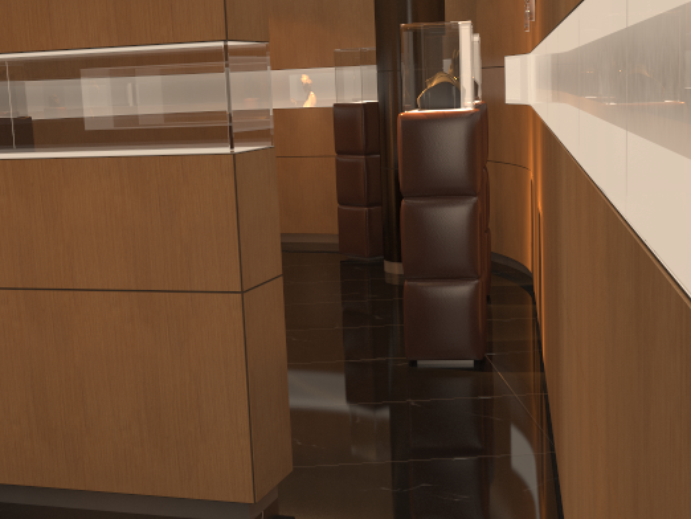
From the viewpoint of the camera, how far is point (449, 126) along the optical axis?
6759 mm

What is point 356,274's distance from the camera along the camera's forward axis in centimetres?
1049

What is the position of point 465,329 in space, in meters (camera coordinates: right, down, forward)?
(0.71, 0.41, 6.92)

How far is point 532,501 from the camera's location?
15.4ft

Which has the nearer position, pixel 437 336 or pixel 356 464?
pixel 356 464

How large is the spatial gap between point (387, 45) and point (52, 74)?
597 cm

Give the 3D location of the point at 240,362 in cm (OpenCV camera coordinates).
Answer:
(-40, 39, 443)

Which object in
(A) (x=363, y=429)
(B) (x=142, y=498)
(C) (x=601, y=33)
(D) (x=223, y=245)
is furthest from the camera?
(A) (x=363, y=429)

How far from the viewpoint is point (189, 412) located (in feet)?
14.9

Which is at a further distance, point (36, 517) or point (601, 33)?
point (36, 517)

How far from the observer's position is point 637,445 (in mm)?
1701

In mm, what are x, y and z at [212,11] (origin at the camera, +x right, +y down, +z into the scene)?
(-476, -887, 4241)

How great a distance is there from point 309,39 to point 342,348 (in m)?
5.62

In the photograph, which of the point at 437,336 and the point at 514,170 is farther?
the point at 514,170

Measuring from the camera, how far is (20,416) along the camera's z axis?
4.78 m

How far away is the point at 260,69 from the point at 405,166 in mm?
2402

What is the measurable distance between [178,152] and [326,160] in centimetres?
815

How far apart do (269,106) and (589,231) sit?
222 centimetres

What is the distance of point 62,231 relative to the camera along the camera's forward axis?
4579 mm

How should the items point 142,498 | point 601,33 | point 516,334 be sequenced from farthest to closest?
point 516,334 → point 142,498 → point 601,33

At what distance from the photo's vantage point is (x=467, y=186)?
6.81 meters

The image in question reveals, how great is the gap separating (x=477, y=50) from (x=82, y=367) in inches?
196

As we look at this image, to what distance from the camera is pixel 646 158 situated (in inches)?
62.5
